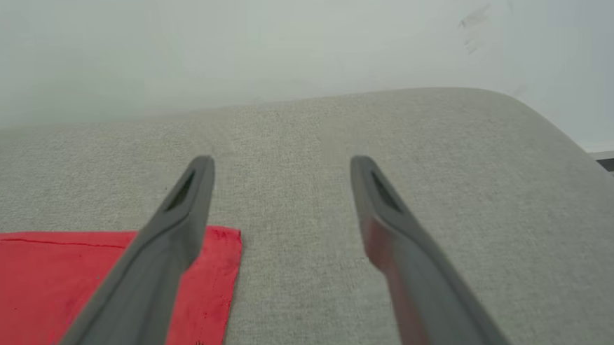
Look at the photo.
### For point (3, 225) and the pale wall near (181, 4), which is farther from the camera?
the pale wall near (181, 4)

